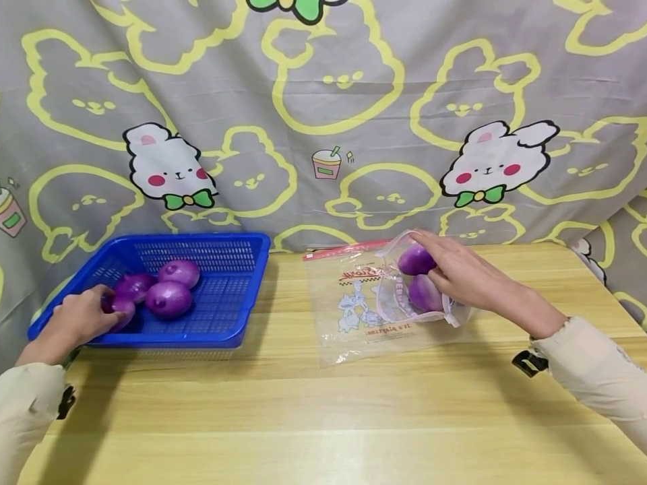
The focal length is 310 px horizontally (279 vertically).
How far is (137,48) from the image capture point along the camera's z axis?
1.371ft

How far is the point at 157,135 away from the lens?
0.545 meters

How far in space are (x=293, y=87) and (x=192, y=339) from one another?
44.8cm

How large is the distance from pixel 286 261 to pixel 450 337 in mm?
385

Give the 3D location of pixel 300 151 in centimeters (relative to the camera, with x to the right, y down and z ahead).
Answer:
(-4.1, -18.2, 57.1)

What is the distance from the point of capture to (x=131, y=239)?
676 millimetres

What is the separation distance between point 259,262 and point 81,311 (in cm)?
26.7

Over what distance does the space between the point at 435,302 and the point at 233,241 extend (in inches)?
16.54

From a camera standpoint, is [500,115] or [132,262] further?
[132,262]

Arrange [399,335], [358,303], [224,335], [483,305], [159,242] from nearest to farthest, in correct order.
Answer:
[483,305]
[224,335]
[399,335]
[358,303]
[159,242]

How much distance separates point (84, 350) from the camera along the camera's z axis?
1.930 ft

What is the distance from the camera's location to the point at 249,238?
65.5cm

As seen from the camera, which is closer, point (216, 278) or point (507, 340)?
point (507, 340)

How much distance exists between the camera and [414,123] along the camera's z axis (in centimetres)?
52.5

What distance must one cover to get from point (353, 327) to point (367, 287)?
0.355 feet

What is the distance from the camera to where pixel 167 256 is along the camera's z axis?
699 mm

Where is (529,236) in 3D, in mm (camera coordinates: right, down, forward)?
(470, -16, 694)

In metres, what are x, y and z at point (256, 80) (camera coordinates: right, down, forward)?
(-0.101, -0.273, 0.483)

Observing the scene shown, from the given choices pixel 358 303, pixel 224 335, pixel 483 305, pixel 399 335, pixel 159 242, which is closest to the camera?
pixel 483 305

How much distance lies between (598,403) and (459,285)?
0.583 feet

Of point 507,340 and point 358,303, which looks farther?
point 358,303

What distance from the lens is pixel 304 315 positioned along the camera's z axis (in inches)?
23.82

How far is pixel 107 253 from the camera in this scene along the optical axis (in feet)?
2.131
